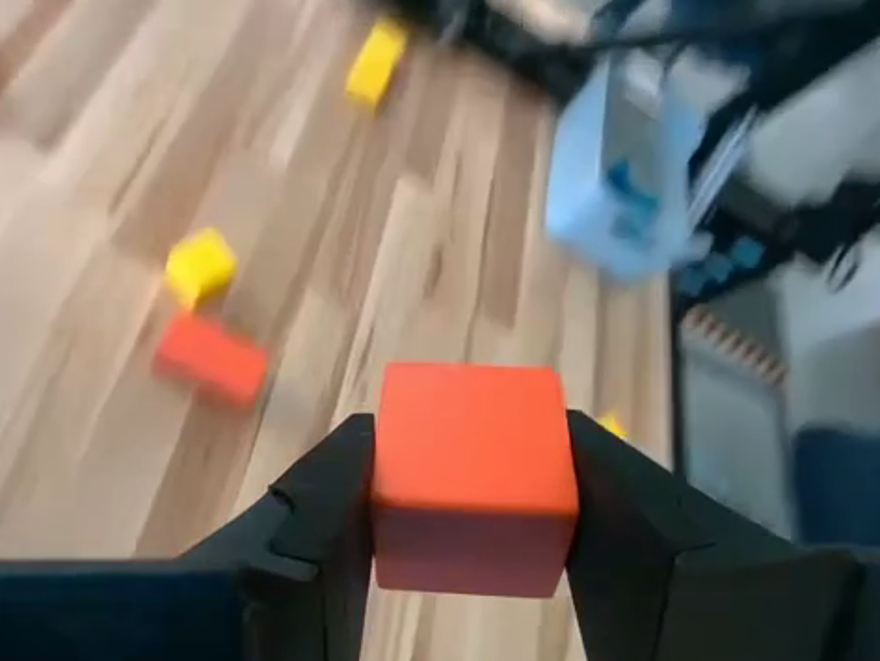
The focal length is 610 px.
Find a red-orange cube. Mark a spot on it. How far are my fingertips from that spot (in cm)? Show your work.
Where the fingertips would meet: pixel (463, 446), depth: about 11.0 cm
Red-orange cube: pixel (473, 464), depth: about 9.3 cm
Ahead = object depth - fingertip depth = 9.3 - 11.0 = -1.7 cm
Right of the fingertips: about 0.0 cm
Down from the fingertips: about 0.0 cm
Distance = sqrt(ahead^2 + right^2 + down^2) = sqrt((-1.7)^2 + 0.0^2 + 0.0^2) = 1.7 cm
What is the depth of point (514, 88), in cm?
64.2
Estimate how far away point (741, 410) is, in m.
2.097
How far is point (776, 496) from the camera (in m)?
2.002
